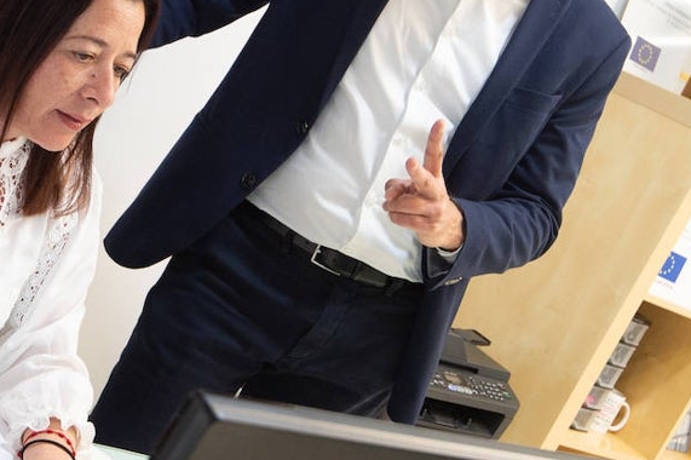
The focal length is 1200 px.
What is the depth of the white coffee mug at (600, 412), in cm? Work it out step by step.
Edges: (574, 417), (629, 417)
Physical size ≈ 15.2 cm
Size in pixels = 629 - 574 = 55 px
Depth = focal length · physical size / size in pixels = 1200 · 15.2 / 55 = 331.6 cm
